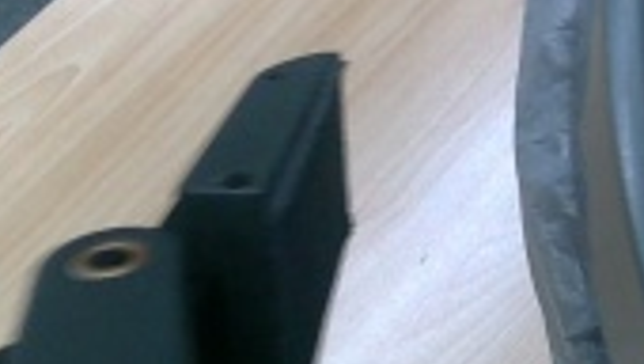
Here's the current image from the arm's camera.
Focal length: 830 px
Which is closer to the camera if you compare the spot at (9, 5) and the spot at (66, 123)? The spot at (66, 123)
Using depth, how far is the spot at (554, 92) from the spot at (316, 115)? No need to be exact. 4 cm
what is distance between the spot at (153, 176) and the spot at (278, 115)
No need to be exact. 34 cm
